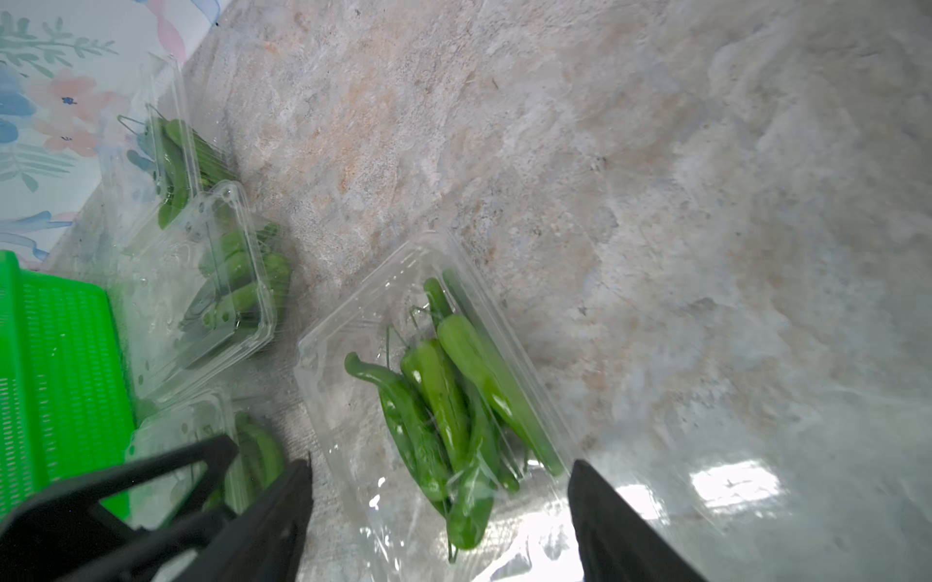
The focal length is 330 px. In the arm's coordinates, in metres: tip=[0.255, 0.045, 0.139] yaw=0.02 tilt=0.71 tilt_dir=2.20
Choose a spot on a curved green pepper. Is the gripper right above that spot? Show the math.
Curved green pepper: pixel (425, 362)
Going straight down, the gripper lands at: (536, 395)
Error right in the image ≈ -0.064 m
Error up in the image ≈ 0.018 m
Image right, in the arm's axes = (cos(yaw), sin(yaw)) = (cos(0.02), sin(0.02)) = (1.000, 0.020)
Image up, in the arm's axes = (-sin(yaw), cos(yaw)) = (-0.020, 1.000)
Move = error right × image right + error up × image up = -0.064 × (1.000, 0.020) + 0.018 × (-0.020, 1.000) = (-0.064, 0.017) m
Target = tip + move = (0.255, 0.045) + (-0.064, 0.017) = (0.191, 0.062) m
Length of the move = √((-0.064)² + 0.017²) = 0.066 m
Lined up (within 0.02 m)? 0.066 ≥ 0.02, so no
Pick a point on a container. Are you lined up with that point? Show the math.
Container: pixel (529, 548)
Going straight down, the gripper lands at: (536, 395)
Error right in the image ≈ -0.007 m
Error up in the image ≈ -0.090 m
Image right, in the arm's axes = (cos(yaw), sin(yaw)) = (cos(0.02), sin(0.02)) = (1.000, 0.020)
Image up, in the arm's axes = (-sin(yaw), cos(yaw)) = (-0.020, 1.000)
Move = error right × image right + error up × image up = -0.007 × (1.000, 0.020) + (-0.090) × (-0.020, 1.000) = (-0.005, -0.090) m
Target = tip + move = (0.255, 0.045) + (-0.005, -0.090) = (0.250, -0.045) m
Length of the move = √((-0.005)² + (-0.090)²) = 0.090 m
Lined up (within 0.02 m)? 0.090 ≥ 0.02, so no
